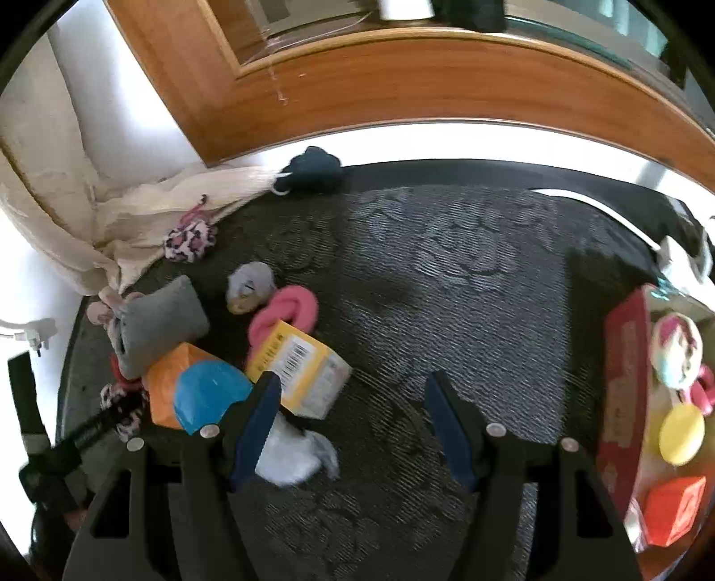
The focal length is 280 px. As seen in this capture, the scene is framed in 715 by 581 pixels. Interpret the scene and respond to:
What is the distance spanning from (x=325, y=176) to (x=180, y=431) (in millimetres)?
300

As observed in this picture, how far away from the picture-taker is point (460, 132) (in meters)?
0.242

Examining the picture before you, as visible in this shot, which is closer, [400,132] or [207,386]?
[207,386]

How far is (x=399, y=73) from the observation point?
0.188 m

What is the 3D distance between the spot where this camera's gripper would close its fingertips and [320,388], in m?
0.040

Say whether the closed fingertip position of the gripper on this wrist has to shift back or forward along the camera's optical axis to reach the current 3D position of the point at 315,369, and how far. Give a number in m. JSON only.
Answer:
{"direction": "forward", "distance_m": 0.023}

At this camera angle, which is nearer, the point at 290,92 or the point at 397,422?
the point at 397,422

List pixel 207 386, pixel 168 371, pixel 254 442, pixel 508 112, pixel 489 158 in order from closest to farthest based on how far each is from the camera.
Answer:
1. pixel 254 442
2. pixel 207 386
3. pixel 168 371
4. pixel 508 112
5. pixel 489 158

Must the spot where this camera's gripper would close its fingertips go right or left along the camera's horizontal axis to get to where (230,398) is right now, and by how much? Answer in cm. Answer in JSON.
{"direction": "left", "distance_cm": 6.9}

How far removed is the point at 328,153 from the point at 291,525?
1.169 feet

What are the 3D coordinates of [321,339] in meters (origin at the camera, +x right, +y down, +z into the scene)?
(-0.024, 0.027, 0.213)

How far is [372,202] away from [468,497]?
10.53 inches

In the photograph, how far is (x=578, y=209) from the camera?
0.207 metres

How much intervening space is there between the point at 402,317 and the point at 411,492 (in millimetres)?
129

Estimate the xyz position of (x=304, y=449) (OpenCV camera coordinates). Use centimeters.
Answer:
(-3.1, 9.4, 15.9)

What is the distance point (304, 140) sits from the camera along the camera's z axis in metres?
0.271

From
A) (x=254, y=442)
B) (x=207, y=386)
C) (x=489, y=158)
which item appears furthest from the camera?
(x=489, y=158)

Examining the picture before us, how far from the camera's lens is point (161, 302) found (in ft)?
0.575

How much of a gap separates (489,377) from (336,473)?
0.128m

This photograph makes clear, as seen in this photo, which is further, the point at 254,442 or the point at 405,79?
the point at 405,79

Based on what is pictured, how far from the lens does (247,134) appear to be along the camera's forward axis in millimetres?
258

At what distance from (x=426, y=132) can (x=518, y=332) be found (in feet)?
0.742

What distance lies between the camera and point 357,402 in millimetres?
187

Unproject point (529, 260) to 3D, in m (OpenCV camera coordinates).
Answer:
(0.155, -0.039, 0.200)

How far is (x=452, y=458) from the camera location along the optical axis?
0.074 metres

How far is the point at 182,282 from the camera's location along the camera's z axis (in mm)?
194

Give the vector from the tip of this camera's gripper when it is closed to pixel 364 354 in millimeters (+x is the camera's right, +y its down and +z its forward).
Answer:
(8, 0, 72)
